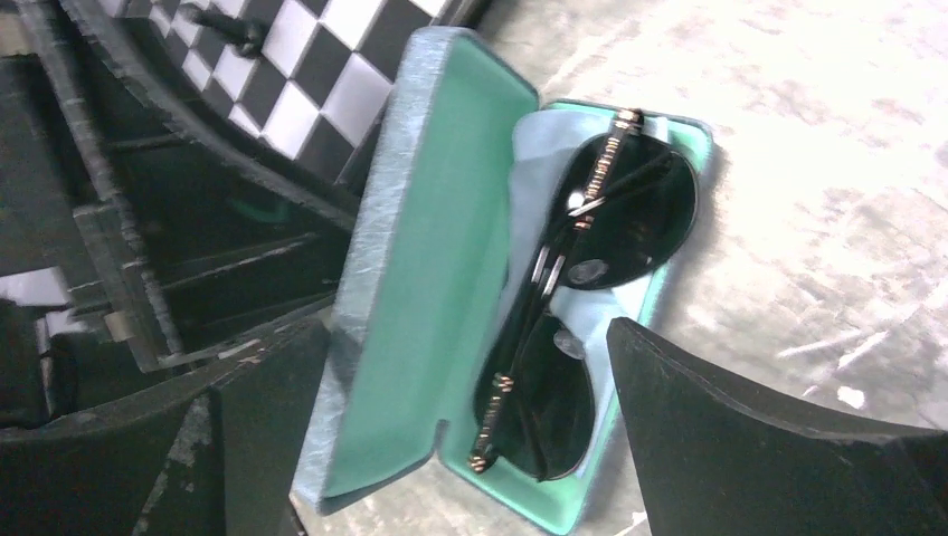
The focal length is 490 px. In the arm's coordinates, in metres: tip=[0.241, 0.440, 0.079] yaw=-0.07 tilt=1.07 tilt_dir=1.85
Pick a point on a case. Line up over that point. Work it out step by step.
Case: pixel (429, 251)
Spot straight below the gripper: (521, 324)
Gap right in the image ≈ -0.015 m
Gap up in the image ≈ 0.024 m
Image right, in the arm's axes = (cos(yaw), sin(yaw)) = (cos(-0.07), sin(-0.07)) = (0.998, -0.070)
Image up, in the arm's axes = (-sin(yaw), cos(yaw)) = (0.070, 0.998)
Move = gap right × image right + gap up × image up = -0.015 × (0.998, -0.070) + 0.024 × (0.070, 0.998) = (-0.013, 0.025) m
Goal = tip + move = (0.241, 0.440) + (-0.013, 0.025) = (0.228, 0.465) m
Length of the move = √((-0.013)² + 0.025²) = 0.028 m
Lined up to begin with (within 0.02 m)? 0.028 ≥ 0.02, so no
